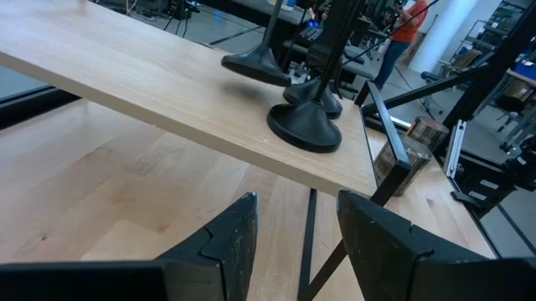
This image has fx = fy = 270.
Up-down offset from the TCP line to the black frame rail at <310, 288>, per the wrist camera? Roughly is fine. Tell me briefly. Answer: Go 151 mm down.
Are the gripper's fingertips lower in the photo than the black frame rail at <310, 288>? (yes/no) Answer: No.
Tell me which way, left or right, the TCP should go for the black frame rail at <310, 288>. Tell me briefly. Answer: Easy: right.
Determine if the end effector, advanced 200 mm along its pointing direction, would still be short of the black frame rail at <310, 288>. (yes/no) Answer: No
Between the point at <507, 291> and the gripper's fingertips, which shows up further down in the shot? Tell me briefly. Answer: In the shot, the point at <507, 291> appears further down.
